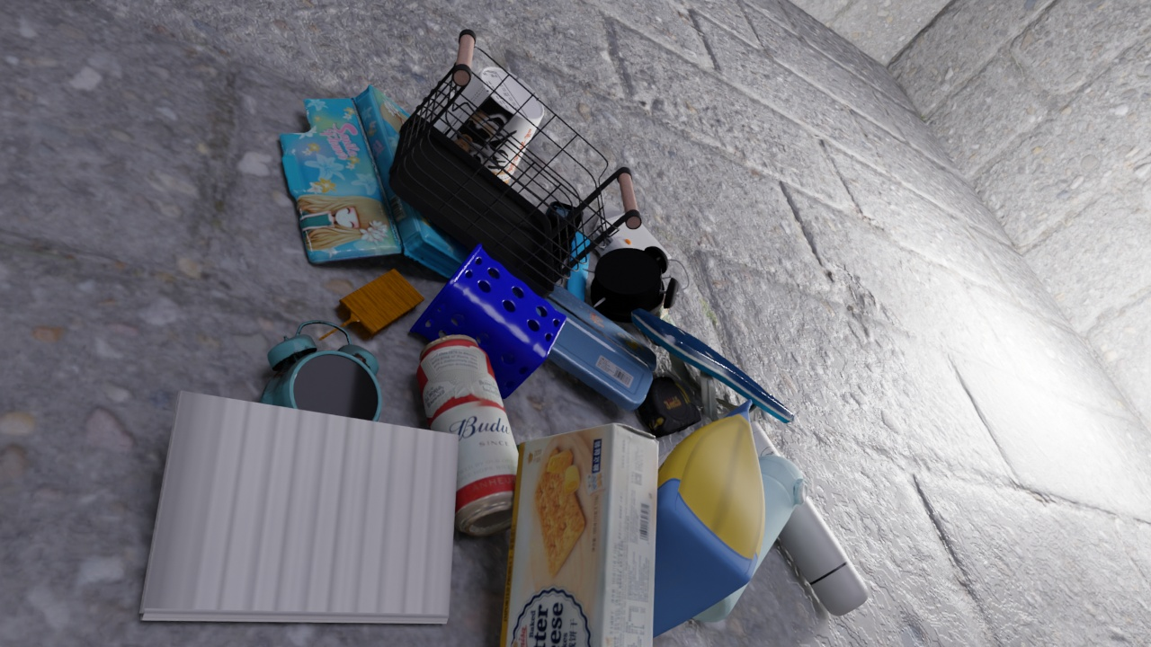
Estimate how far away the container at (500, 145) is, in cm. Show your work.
Edges: (454, 62), (640, 227)
Real size parallel to the image plane ≈ 25.8 cm
Apparent size = √((640 − 454)² + (227 − 62)²) = 249 px
Focal length ≈ 830 px
Distance = focal length × real size ÷ apparent size = 830 × 25.8 ÷ 249 = 86.0 cm
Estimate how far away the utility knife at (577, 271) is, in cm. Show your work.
Edges: (581, 232), (576, 297)
Real size parallel to the image plane ≈ 8.0 cm
Apparent size = √((581 − 576)² + (297 − 232)²) = 65 px
Distance = focal length × real size ÷ apparent size = 830 × 8.0 ÷ 65 = 102.2 cm
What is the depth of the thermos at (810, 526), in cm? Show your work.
Edges: (752, 424), (866, 600)
Real size parallel to the image plane ≈ 23.5 cm
Apparent size = √((866 − 752)² + (600 − 424)²) = 210 px
Distance = focal length × real size ÷ apparent size = 830 × 23.5 ÷ 210 = 92.9 cm
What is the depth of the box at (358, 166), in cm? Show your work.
Edges: (370, 85), (421, 265)
Real size parallel to the image plane ≈ 19.4 cm
Apparent size = √((421 − 370)² + (265 − 85)²) = 187 px
Distance = focal length × real size ÷ apparent size = 830 × 19.4 ÷ 187 = 86.1 cm
